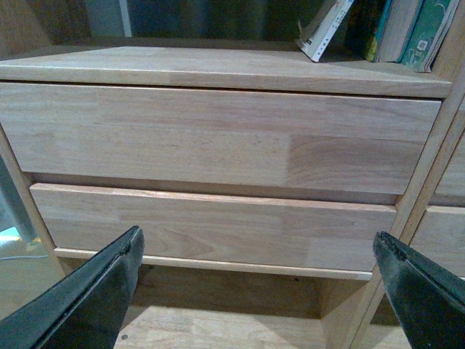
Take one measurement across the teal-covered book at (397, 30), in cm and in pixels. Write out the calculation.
True size ≈ 3.5 cm
Edges: (383, 25), (407, 34)
Size in the image = √((407 - 383)² + (34 - 25)²) = 26 px
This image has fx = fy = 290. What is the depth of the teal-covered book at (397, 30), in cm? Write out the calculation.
Depth = focal length × true size / size in the image = 290 × 3.5 / 26 = 39.0 cm
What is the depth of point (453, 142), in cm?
35.2
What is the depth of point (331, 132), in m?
0.356
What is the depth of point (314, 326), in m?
0.757
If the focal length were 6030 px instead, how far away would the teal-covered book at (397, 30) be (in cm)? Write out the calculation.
Depth = focal length × true size / size in the image = 6030 × 3.5 / 26 = 811.7 cm
